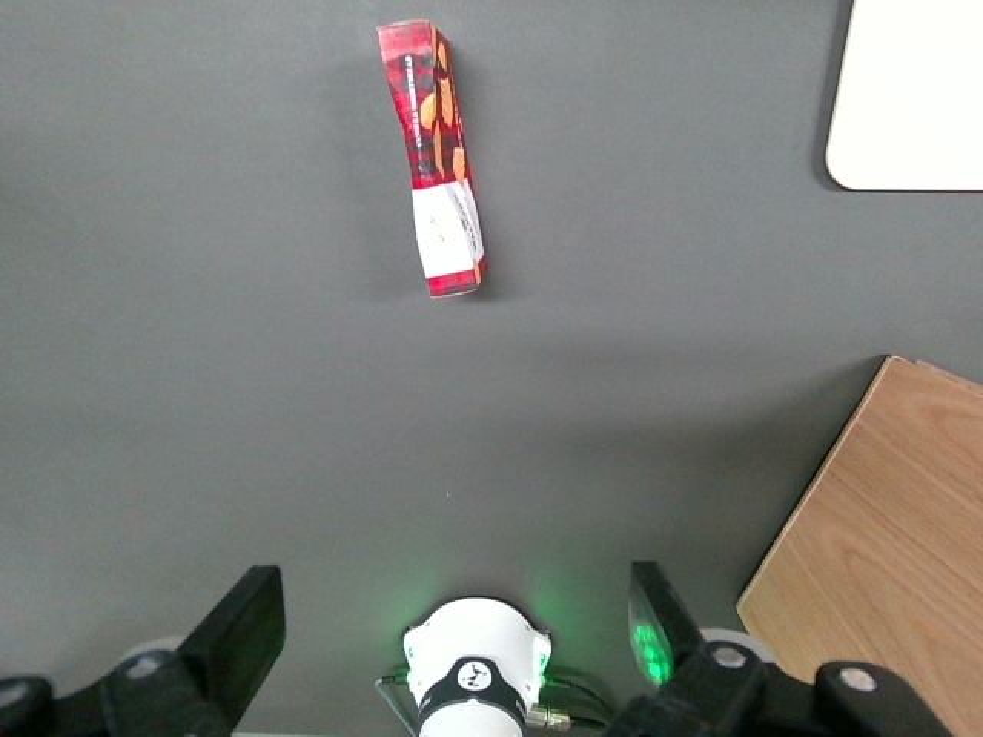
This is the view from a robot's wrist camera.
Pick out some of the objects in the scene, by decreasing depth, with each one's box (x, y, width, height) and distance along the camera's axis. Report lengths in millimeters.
white rectangular board: [826, 0, 157, 190]; 545 mm
red snack package: [378, 20, 107, 278]; 450 mm

